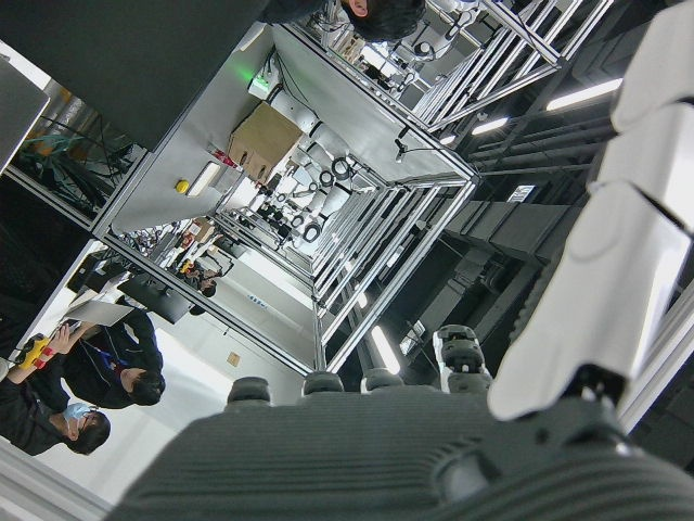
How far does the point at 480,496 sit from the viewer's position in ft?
0.299

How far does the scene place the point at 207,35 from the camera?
592 mm

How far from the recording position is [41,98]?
0.703m

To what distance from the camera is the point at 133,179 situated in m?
1.977

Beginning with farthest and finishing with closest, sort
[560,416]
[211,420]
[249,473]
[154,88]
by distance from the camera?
1. [154,88]
2. [249,473]
3. [211,420]
4. [560,416]

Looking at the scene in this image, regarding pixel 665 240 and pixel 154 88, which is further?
pixel 154 88

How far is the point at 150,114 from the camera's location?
0.600m

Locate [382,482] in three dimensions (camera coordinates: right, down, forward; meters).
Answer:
(0.007, 0.045, 0.104)

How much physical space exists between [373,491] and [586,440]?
0.150 feet

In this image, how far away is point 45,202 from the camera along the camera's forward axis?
6.380 feet

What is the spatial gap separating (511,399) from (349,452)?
0.037 m

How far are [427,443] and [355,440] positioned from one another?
0.016 metres

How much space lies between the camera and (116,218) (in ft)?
6.900

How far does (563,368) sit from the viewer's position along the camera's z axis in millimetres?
99

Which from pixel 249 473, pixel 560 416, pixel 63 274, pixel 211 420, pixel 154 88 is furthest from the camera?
pixel 63 274

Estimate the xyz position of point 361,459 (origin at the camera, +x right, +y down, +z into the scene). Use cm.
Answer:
(0.3, 4.4, 11.2)

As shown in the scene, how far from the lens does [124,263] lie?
7.674ft

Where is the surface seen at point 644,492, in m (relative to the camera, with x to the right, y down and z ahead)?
(0.057, 0.044, 0.096)

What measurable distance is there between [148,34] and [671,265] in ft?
2.051

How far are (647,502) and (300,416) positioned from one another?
0.244 feet

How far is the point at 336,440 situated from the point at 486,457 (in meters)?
0.032

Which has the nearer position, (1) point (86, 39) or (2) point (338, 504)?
(2) point (338, 504)

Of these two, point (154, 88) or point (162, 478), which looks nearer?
point (162, 478)
